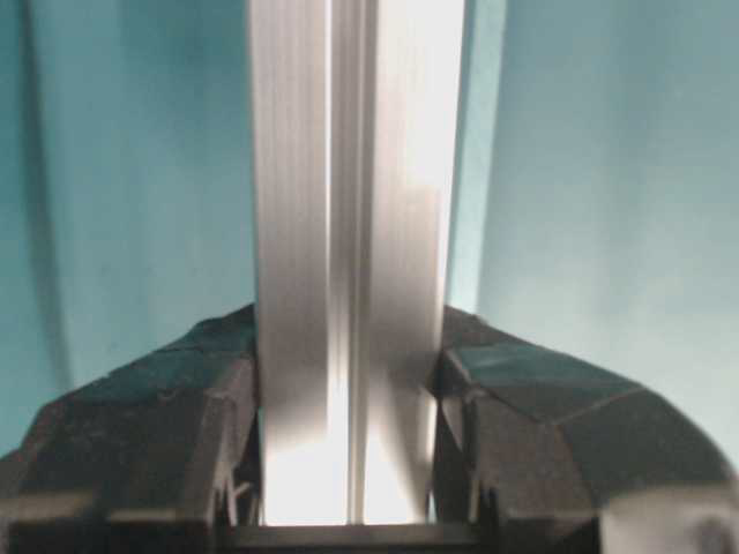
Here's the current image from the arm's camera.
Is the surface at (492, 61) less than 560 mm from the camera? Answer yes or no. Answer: yes
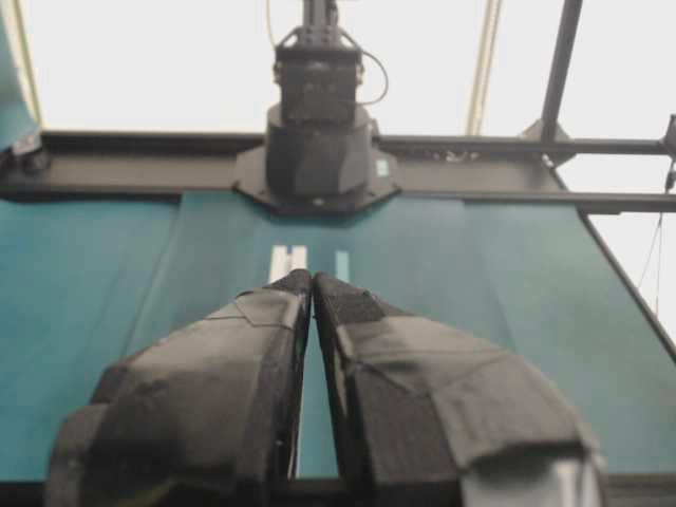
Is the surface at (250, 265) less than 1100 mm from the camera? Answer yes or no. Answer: yes
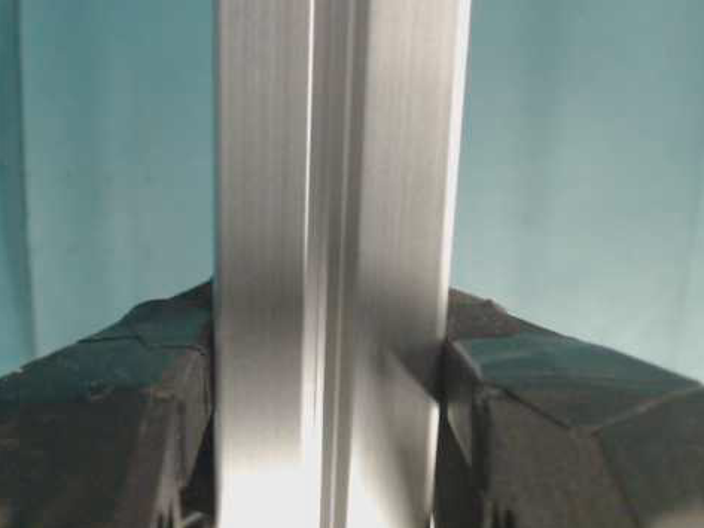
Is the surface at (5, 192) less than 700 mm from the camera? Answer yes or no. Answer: yes
